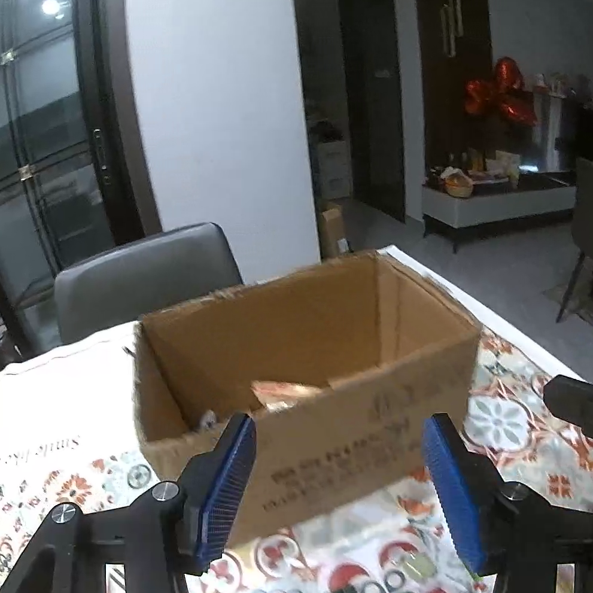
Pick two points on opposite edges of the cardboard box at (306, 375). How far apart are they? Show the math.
Actual size ≈ 19.9 cm
Edge pixels: (276, 279), (347, 502)
Size in pixels = √((347 − 276)² + (502 − 279)²) = 234 px
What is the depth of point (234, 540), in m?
0.254
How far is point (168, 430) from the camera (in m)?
0.252
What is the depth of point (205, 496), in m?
0.077
